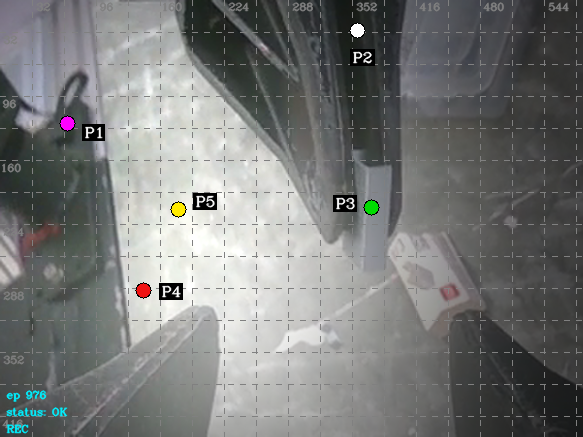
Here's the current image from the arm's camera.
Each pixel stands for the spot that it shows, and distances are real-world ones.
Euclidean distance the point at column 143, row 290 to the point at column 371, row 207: 0.387 m
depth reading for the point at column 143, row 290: 0.534 m
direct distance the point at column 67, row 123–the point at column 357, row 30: 0.542 m
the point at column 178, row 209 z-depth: 0.555 m
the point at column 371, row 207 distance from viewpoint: 0.170 m
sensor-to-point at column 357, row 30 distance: 0.172 m
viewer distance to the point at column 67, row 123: 0.673 m
